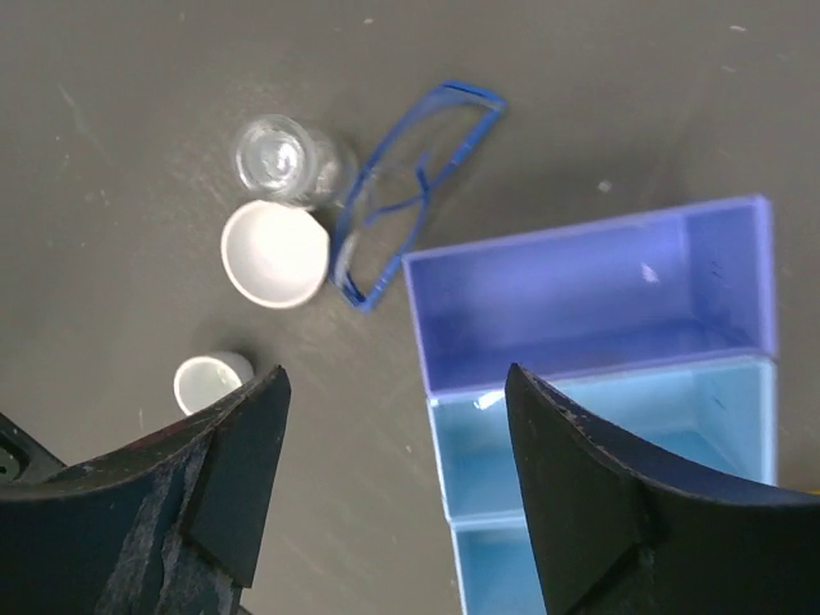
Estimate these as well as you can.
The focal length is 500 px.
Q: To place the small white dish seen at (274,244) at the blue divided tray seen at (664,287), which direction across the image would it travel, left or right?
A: right
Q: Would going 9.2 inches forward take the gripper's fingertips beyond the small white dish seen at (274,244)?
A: yes
